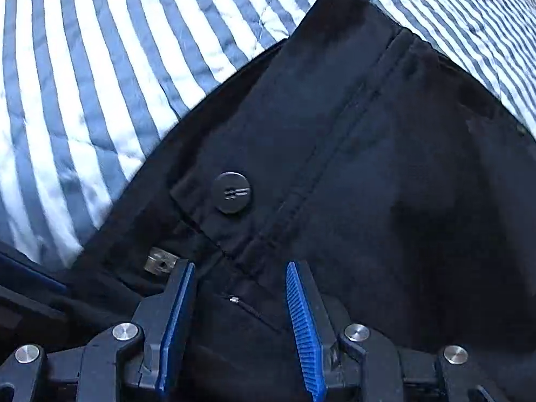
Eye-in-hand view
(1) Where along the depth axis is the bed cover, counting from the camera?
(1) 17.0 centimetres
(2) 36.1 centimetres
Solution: 1
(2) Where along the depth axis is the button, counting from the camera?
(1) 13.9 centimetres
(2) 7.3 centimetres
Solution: 1
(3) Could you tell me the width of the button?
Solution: 1.7 centimetres
